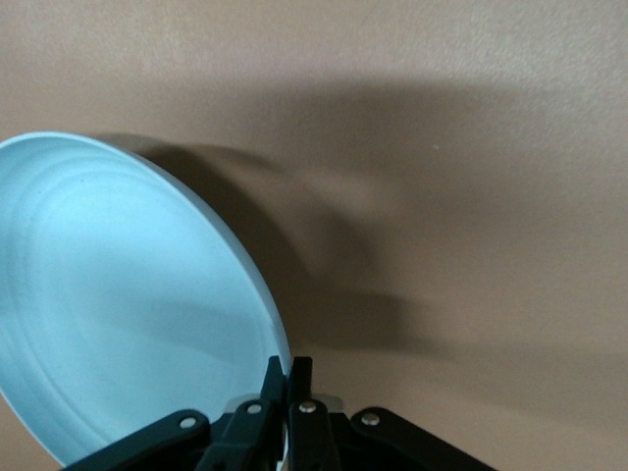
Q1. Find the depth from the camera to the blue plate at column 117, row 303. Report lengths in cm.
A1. approximately 20 centimetres

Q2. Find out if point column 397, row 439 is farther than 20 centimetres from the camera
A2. no

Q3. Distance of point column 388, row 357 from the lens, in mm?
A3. approximately 188 millimetres

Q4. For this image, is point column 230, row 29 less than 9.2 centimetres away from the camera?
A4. no

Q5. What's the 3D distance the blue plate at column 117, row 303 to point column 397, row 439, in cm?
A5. approximately 16 centimetres

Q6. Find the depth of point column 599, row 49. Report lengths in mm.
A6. approximately 124 millimetres

